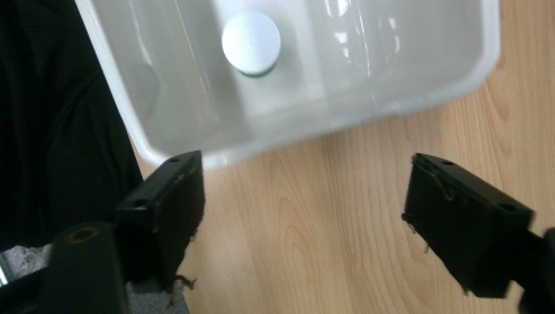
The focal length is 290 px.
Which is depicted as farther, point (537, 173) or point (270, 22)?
point (537, 173)

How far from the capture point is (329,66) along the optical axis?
0.827ft

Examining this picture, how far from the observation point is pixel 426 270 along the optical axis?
29.9cm

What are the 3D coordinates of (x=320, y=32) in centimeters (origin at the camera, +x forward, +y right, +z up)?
(24.6, 3.7, 10.8)

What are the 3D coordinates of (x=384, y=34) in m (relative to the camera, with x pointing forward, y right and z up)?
(0.248, 0.094, 0.107)

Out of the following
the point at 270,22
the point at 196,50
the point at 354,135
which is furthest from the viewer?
the point at 354,135

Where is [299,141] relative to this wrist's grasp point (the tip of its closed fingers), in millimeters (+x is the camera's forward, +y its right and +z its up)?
(155, 12, 20)

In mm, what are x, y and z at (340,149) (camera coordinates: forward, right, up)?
(270, 61, 7)

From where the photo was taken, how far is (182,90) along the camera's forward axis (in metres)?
0.243

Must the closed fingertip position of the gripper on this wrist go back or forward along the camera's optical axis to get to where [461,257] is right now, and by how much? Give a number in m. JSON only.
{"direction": "back", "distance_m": 0.035}

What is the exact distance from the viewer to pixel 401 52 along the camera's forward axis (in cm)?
24.9

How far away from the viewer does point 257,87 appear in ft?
0.832

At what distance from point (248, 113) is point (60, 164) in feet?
0.672

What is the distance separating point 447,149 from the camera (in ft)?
0.897

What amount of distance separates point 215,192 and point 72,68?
200mm

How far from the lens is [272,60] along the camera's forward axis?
186 millimetres

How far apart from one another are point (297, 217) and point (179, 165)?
0.208 meters

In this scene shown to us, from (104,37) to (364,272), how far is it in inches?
11.74

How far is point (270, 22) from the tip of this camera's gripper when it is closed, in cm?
11.3

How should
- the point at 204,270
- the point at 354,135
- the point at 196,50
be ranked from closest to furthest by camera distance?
the point at 196,50 < the point at 354,135 < the point at 204,270

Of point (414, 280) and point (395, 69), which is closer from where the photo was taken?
point (395, 69)

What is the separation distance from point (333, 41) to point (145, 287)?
23.6 cm

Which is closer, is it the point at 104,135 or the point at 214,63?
the point at 214,63

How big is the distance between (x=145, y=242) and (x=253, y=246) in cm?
22.9

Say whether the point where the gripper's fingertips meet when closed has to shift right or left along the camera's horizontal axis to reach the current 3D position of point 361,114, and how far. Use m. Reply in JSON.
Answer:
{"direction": "right", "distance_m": 0.035}

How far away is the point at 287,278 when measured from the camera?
0.968 ft

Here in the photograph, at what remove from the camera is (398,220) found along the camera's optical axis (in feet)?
0.941
